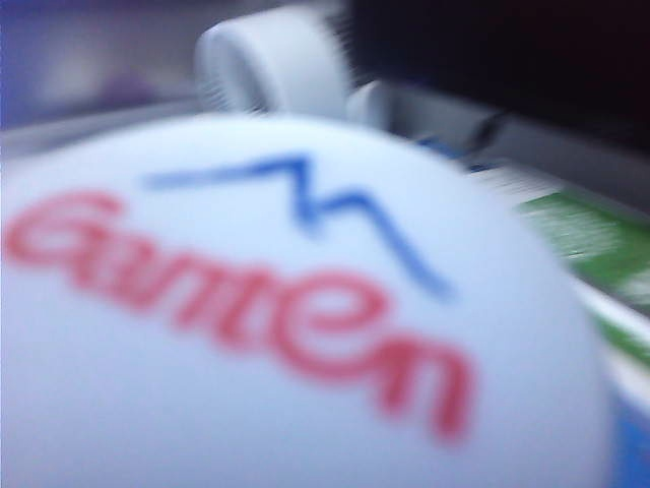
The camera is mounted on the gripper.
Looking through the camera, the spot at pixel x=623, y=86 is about 27 centimetres away.
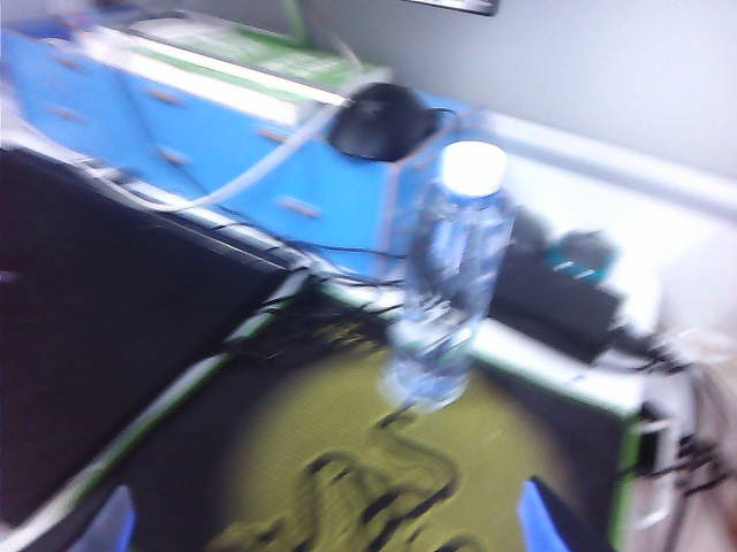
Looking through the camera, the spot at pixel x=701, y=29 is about 45 centimetres away.
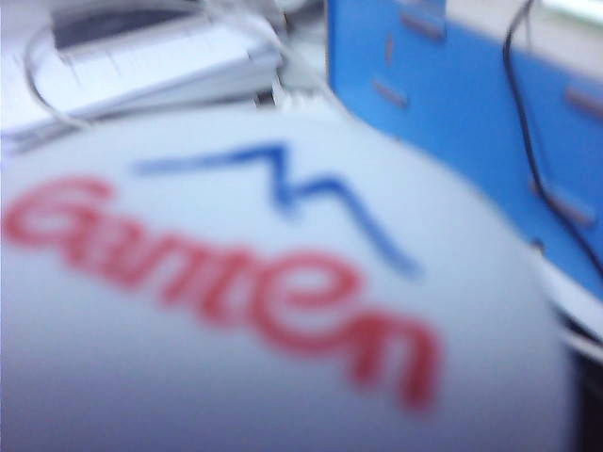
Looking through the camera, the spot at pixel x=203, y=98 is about 45 centimetres away.
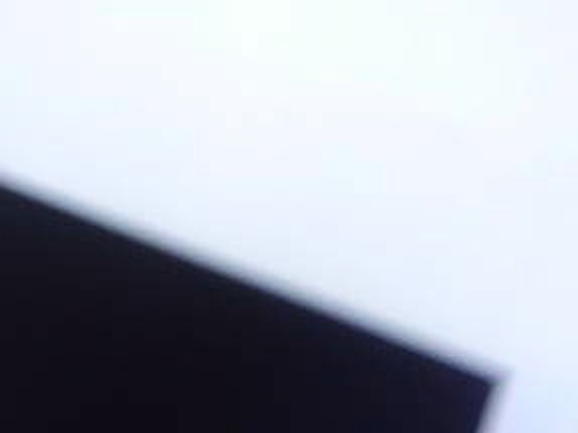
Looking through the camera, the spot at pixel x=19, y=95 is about 86 centimetres away.
